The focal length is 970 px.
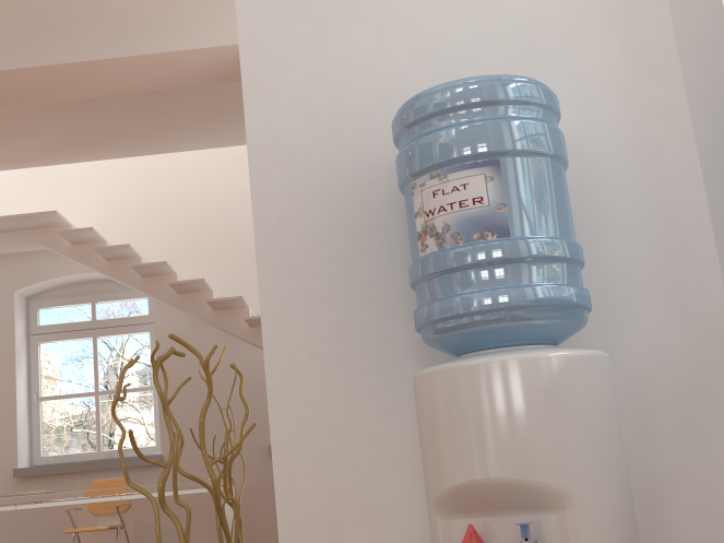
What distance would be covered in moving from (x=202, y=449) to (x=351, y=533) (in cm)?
50

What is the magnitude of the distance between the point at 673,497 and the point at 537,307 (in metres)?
0.67

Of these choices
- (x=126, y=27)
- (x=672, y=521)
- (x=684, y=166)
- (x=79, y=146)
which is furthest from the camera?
(x=79, y=146)

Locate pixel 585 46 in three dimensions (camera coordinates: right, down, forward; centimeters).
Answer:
(57, -58, 252)

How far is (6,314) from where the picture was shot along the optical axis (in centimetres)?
885

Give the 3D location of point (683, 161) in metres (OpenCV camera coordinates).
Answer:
(0.80, -0.28, 2.46)

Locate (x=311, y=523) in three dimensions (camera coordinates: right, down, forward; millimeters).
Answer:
(-119, 590, 2279)

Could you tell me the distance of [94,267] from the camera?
8252 millimetres

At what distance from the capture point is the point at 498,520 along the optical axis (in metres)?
1.91

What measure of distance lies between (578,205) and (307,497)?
0.97 meters

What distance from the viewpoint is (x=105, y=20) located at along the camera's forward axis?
518cm

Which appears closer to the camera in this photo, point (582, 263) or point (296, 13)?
point (582, 263)

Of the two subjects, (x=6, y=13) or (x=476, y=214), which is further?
(x=6, y=13)

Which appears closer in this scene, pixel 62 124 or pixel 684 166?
pixel 684 166

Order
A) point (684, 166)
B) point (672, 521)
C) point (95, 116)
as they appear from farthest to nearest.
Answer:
1. point (95, 116)
2. point (684, 166)
3. point (672, 521)

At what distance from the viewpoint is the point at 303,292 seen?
239 cm

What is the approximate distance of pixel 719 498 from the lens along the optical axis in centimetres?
230

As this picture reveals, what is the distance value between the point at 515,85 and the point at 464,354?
1.88 feet

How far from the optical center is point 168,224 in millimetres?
9018

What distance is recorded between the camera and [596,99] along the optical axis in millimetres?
2491

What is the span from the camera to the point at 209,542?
27.7 feet

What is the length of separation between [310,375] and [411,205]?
512 millimetres

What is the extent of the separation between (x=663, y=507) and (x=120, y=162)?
7.65 m
